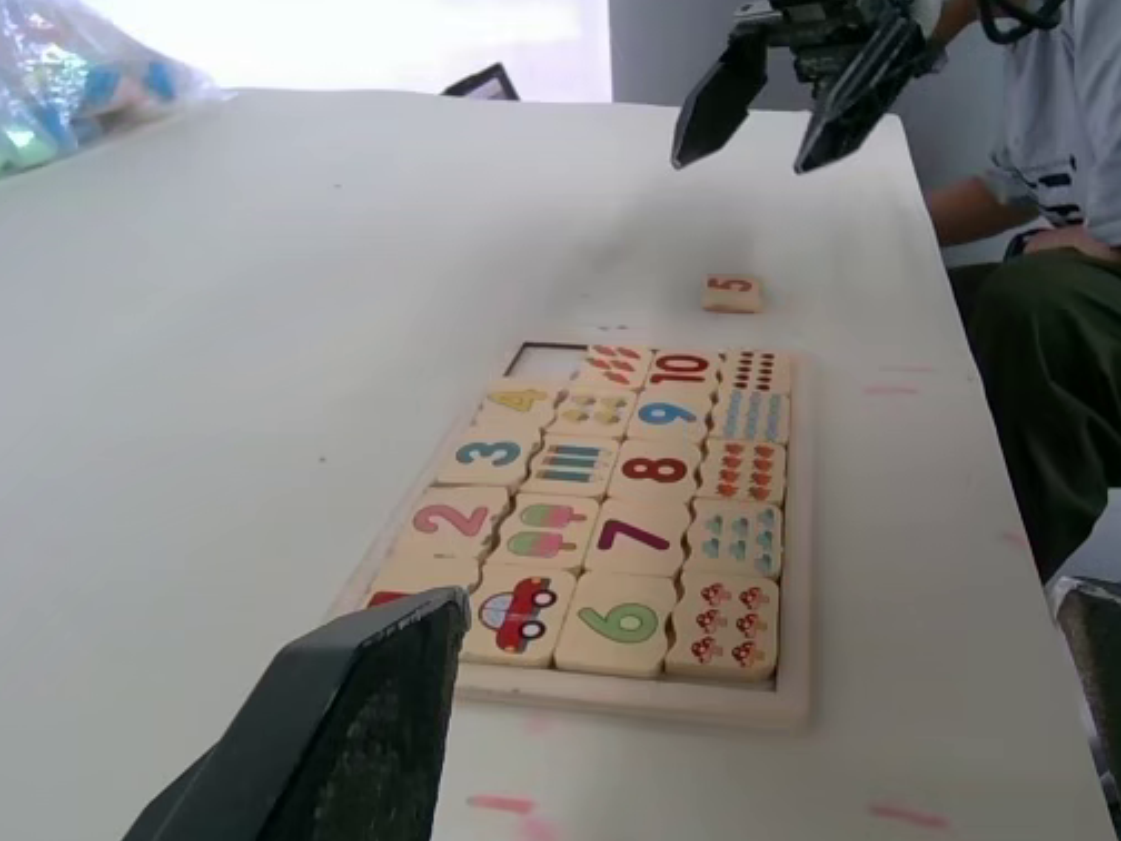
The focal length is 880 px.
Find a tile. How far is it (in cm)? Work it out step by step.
Pixel: (617, 628)
Endpoints: (567, 618), (665, 629)
Apparent size = sqrt((665 - 567)^2 + (629 - 618)^2) = 99 px
True size: about 2.6 cm
Distance = focal length * true size / apparent size = 880 * 2.6 / 99 = 23.1 cm
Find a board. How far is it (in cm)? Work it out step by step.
Pixel: (646, 555)
Endpoints: (389, 516), (811, 543)
Apparent size = sqrt((811 - 389)^2 + (543 - 516)^2) = 423 px
True size: about 12.9 cm
Distance = focal length * true size / apparent size = 880 * 12.9 / 423 = 26.8 cm
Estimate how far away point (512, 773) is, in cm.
20.0
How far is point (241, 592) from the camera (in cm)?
24.3
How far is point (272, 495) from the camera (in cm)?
28.1
